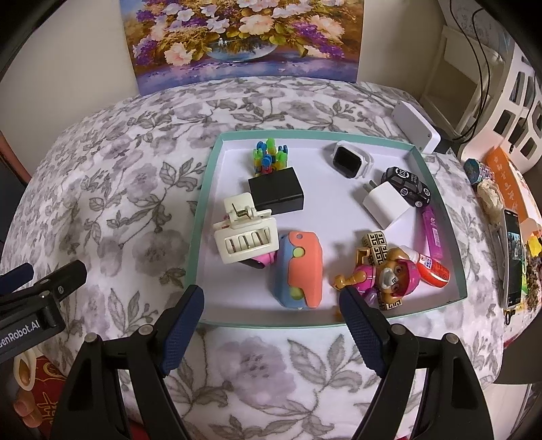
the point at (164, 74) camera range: 38 cm
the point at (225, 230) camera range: 16 cm
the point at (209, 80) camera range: 41 cm
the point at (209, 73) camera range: 39 cm
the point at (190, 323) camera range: 9 cm
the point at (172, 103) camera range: 36 cm
